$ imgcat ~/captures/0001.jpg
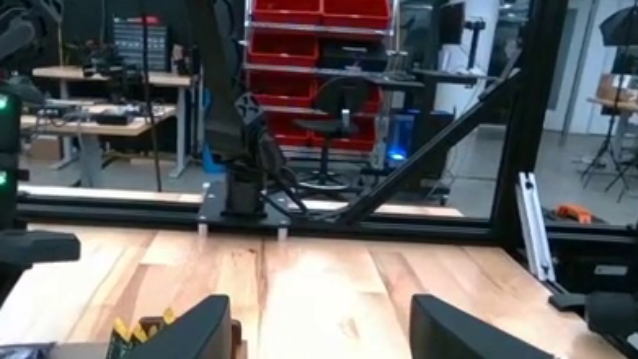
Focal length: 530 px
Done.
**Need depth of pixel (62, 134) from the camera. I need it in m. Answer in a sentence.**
I'd estimate 1.84 m.

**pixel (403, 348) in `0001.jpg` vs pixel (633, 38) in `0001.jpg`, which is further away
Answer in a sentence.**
That would be pixel (633, 38) in `0001.jpg`.

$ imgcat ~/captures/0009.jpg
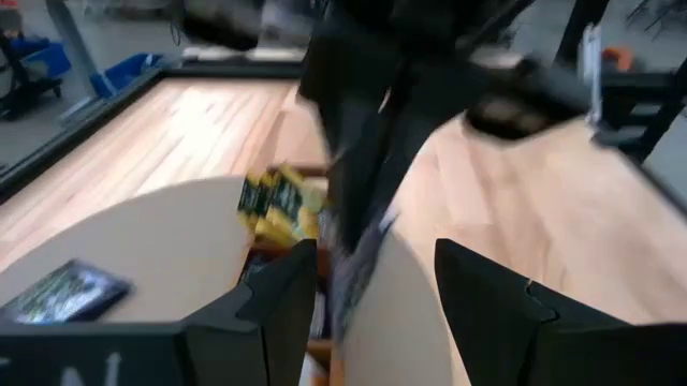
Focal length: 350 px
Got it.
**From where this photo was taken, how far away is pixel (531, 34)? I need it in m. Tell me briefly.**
Estimated at 3.16 m.

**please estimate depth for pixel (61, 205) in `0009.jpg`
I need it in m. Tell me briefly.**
About 0.37 m.

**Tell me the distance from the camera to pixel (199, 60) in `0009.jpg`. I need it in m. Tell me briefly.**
Looks like 0.67 m.

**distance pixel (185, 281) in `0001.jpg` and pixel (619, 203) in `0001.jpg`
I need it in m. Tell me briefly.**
About 3.85 m apart.

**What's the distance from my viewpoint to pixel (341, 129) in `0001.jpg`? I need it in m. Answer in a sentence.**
It's roughly 3.76 m from the lens.

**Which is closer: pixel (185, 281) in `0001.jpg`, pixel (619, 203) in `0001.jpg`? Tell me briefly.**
Pixel (185, 281) in `0001.jpg`, I think.

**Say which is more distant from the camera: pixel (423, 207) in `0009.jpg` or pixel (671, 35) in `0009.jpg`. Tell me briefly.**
pixel (671, 35) in `0009.jpg`

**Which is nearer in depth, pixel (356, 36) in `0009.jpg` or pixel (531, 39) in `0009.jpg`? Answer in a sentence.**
Pixel (356, 36) in `0009.jpg` is nearer.

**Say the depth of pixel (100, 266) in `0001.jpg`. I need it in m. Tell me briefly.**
Roughly 0.56 m.

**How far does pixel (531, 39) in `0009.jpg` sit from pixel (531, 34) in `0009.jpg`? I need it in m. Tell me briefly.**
~0.07 m

